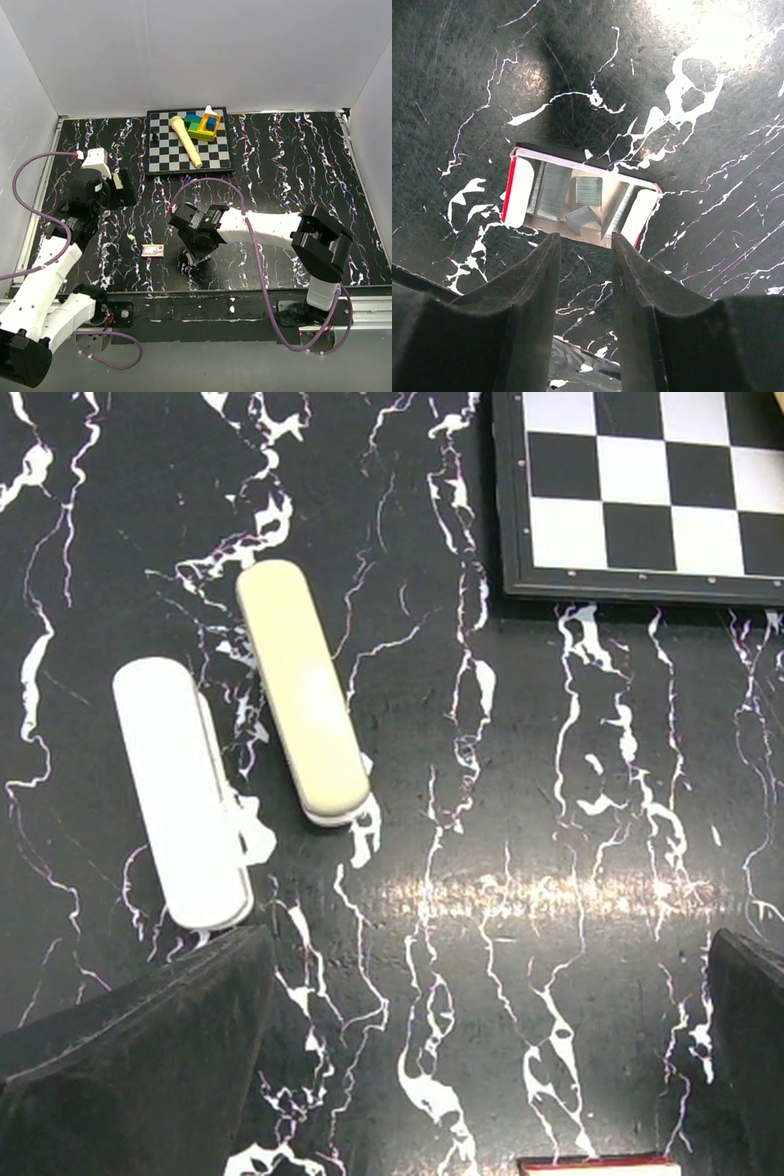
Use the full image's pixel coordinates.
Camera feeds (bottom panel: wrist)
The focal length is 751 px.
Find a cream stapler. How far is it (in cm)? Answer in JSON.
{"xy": [304, 688], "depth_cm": 29.5}
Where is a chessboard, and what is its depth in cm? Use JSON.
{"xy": [666, 507], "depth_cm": 36.5}
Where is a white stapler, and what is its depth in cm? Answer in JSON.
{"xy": [180, 793], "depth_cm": 28.0}
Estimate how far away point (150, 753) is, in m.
0.277
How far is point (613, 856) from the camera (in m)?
0.353
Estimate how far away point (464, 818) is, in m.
0.344
